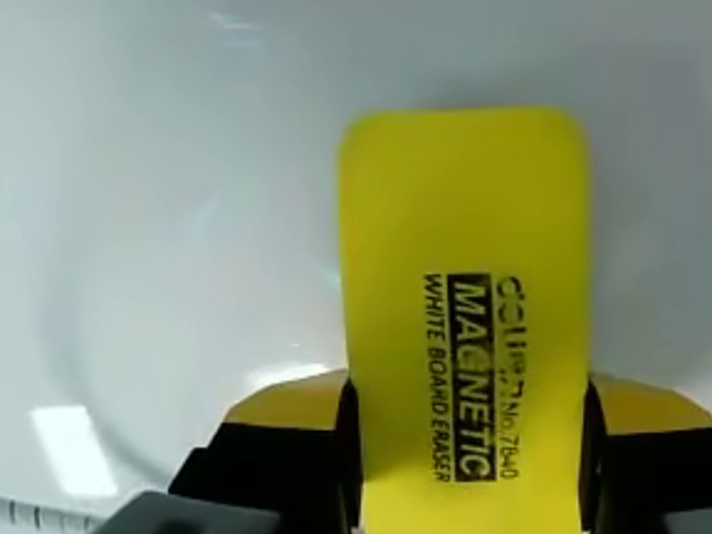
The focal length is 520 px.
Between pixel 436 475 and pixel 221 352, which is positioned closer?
pixel 436 475

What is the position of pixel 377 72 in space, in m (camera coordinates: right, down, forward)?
(0.004, -0.049, 0.127)

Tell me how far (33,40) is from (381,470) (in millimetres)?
200

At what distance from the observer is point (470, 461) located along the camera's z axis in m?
0.10

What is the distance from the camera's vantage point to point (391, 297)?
0.09m

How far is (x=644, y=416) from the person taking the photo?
0.259 ft

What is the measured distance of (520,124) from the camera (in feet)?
0.28

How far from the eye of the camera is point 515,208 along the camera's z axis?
8.7cm

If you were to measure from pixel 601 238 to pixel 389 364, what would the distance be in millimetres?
61

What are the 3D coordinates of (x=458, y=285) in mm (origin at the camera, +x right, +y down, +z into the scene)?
(18, 3, 90)

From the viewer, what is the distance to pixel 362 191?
93 millimetres

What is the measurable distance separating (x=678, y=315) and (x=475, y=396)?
6.0 cm

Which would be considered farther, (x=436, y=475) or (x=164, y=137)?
(x=164, y=137)

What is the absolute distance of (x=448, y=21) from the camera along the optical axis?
0.12m

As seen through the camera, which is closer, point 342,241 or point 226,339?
point 342,241

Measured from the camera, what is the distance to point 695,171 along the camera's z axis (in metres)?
0.10

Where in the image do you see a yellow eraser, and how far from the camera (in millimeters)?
(466, 317), 91 millimeters

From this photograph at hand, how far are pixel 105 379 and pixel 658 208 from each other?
17.9cm
